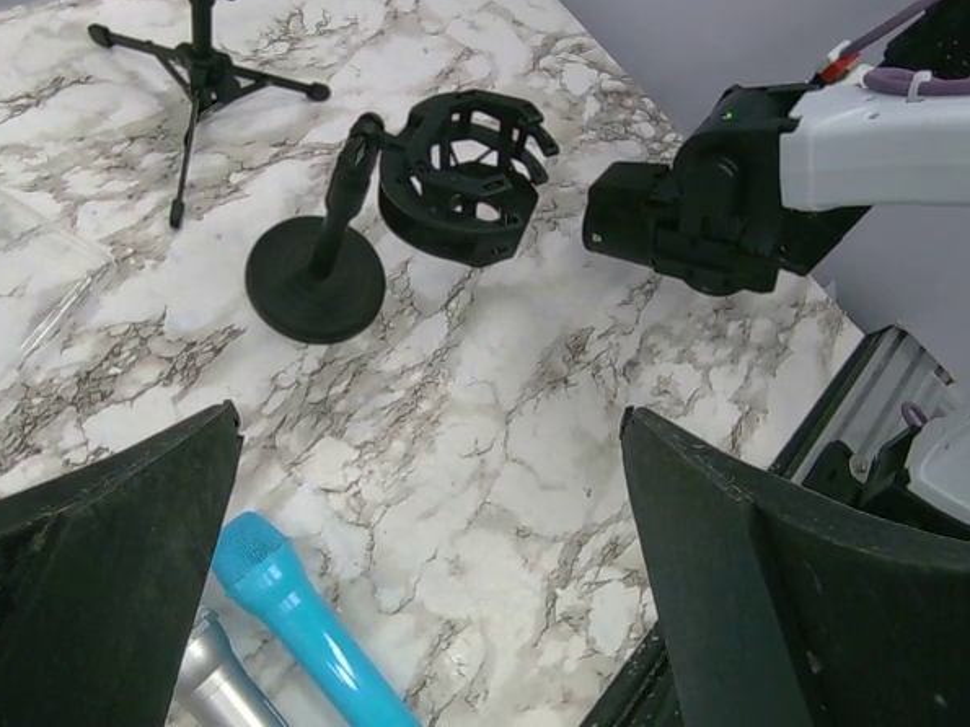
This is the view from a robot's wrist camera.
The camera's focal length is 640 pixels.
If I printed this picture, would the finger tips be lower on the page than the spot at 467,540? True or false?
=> False.
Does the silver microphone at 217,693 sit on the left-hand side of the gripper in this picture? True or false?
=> True.
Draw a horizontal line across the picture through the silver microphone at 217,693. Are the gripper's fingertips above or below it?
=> Above.
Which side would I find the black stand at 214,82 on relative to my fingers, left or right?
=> Left.
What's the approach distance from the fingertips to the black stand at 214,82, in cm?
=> Around 38.4cm.
